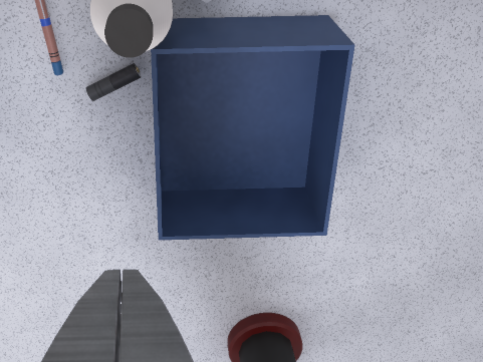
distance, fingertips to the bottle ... 24.5 centimetres
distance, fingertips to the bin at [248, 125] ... 43.9 centimetres
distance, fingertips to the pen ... 41.2 centimetres
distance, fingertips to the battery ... 40.6 centimetres
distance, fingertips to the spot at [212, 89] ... 42.2 centimetres
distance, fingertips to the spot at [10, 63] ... 43.4 centimetres
